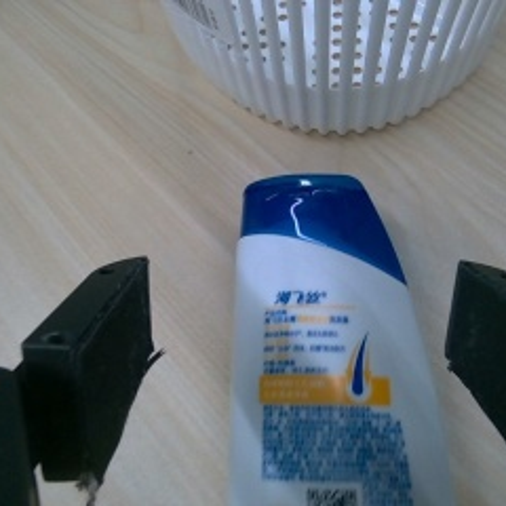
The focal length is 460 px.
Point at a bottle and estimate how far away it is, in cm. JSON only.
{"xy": [338, 433], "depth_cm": 11.4}
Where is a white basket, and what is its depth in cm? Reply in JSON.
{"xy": [334, 66], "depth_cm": 15.1}
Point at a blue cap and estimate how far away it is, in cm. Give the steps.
Pixel: (313, 207)
Edge pixels: (245, 191), (385, 231)
Span in pixels = √((385 - 245)² + (231 - 191)²) = 146 px
Real span ≈ 4.7 cm
Depth = focal length · real span / span in pixels = 460 · 4.7 / 146 = 14.8 cm
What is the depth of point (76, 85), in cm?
22.0
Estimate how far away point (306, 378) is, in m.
0.120
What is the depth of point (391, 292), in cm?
13.0
